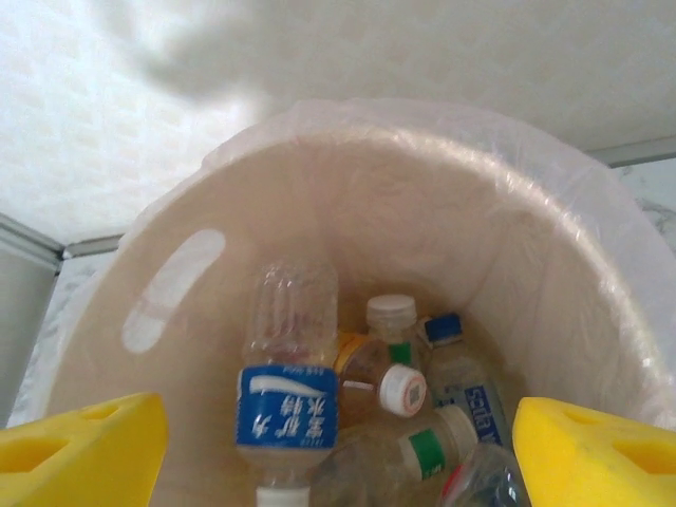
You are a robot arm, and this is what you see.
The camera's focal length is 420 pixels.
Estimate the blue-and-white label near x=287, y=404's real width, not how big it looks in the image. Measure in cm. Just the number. 5.9
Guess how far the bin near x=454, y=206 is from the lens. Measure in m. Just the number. 0.225
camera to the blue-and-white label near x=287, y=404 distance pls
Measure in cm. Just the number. 23.4
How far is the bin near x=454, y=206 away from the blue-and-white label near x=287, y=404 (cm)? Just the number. 14.3
